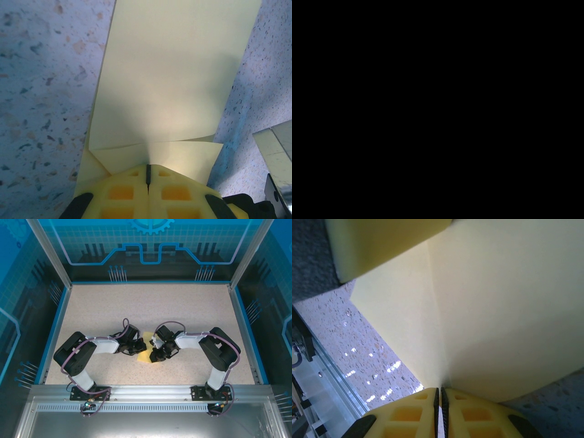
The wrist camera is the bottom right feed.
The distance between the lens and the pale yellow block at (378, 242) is 3.8 centimetres.
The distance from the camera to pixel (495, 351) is 6.5 centimetres.
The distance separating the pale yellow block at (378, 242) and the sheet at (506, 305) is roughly 4.0 centimetres.
